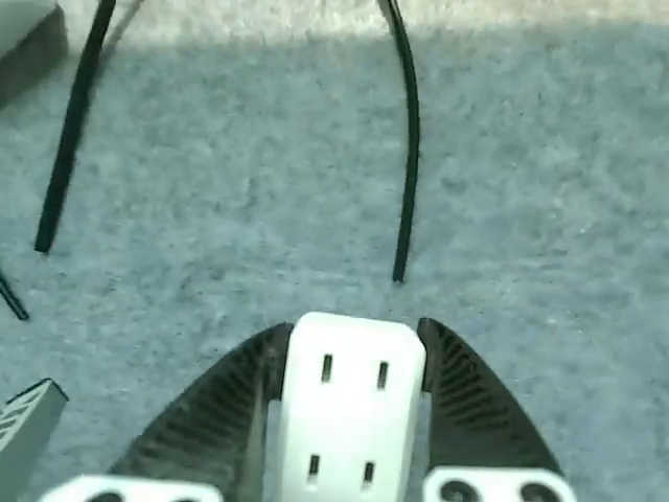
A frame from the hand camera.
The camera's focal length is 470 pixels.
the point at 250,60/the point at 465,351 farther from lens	the point at 250,60
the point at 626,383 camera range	16.8 cm
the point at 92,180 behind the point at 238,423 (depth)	8.9 cm
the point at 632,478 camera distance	17.0 cm
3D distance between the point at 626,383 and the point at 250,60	17.8 cm
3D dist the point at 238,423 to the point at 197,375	10.0 cm
